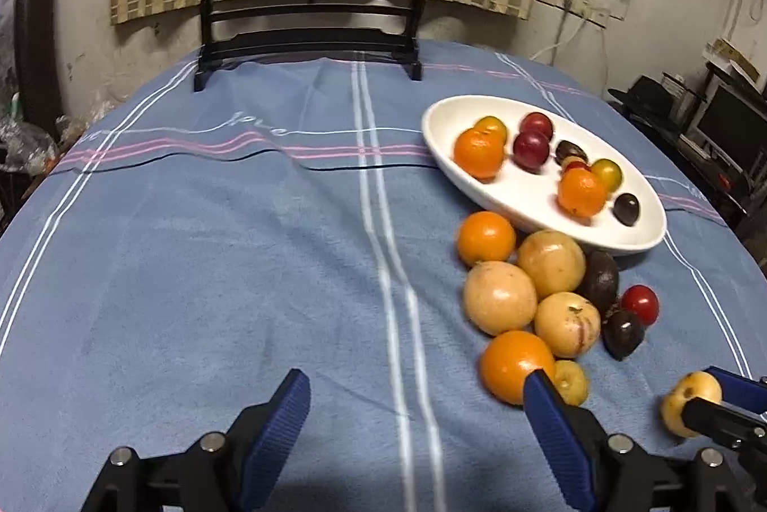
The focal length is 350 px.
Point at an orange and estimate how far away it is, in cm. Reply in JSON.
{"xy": [514, 355], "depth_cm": 15.6}
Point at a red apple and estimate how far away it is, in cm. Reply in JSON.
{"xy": [529, 145], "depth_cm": 29.9}
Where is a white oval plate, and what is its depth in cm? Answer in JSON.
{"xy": [517, 191], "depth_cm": 29.0}
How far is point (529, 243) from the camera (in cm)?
20.6
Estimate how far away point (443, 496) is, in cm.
13.3
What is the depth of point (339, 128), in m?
0.32
